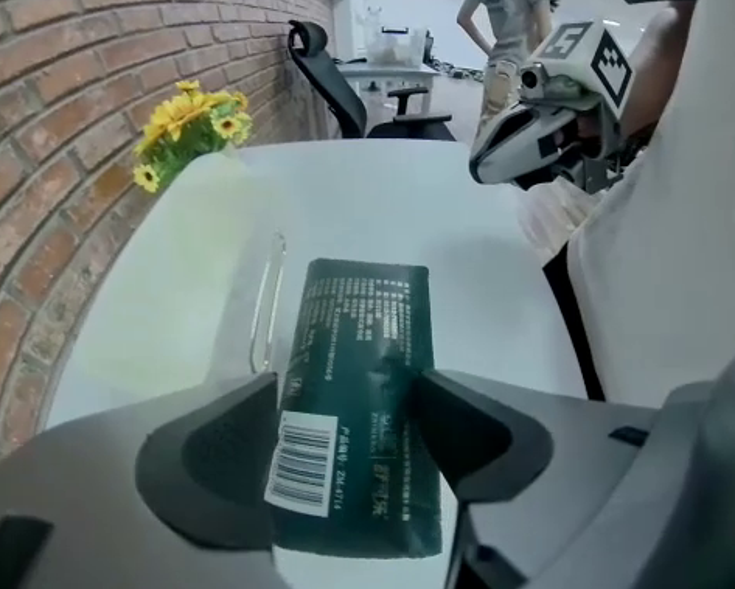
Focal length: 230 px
shallower of the pack near x=364, y=373 and the spot at x=505, y=210 = the pack near x=364, y=373
additional distance the spot at x=501, y=317 beyond the spot at x=233, y=216 = 60 mm
measured distance the pack near x=364, y=373 to the spot at x=501, y=317 = 175 mm
nearest pick (the spot at x=445, y=336, the spot at x=305, y=72) = the spot at x=445, y=336
distance from camera to the spot at x=389, y=145 = 407 mm
the spot at x=445, y=336 / the spot at x=233, y=216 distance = 202 mm
